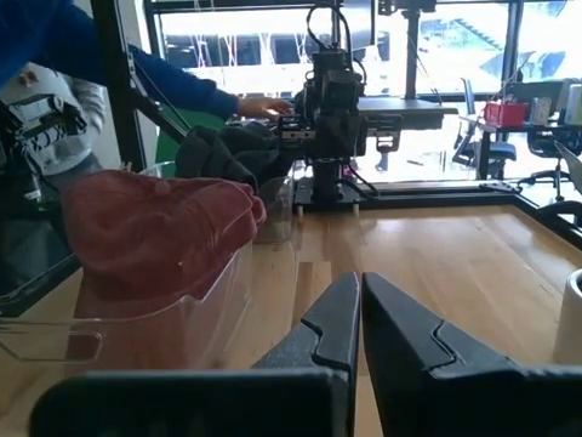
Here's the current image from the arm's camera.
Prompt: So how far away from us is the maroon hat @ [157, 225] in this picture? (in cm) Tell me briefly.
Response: 37.7 cm.

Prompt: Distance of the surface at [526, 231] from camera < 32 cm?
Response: no

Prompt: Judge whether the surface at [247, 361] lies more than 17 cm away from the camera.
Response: yes

